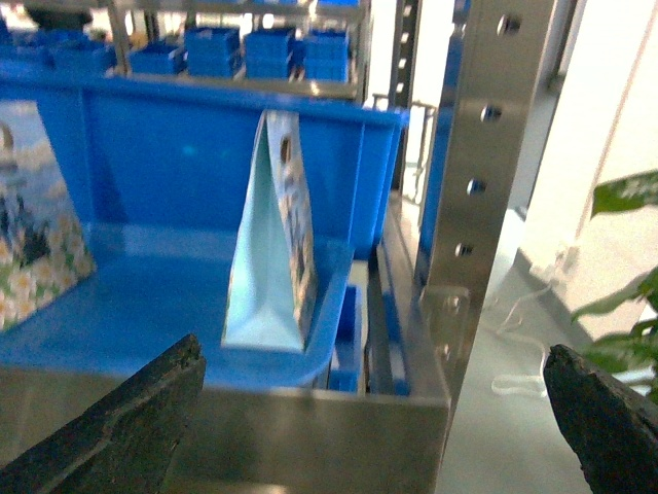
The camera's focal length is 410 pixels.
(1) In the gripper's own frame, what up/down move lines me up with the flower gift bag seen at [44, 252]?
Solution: 9.8 cm down.
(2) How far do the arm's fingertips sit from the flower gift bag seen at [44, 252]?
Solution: 34.8 cm.
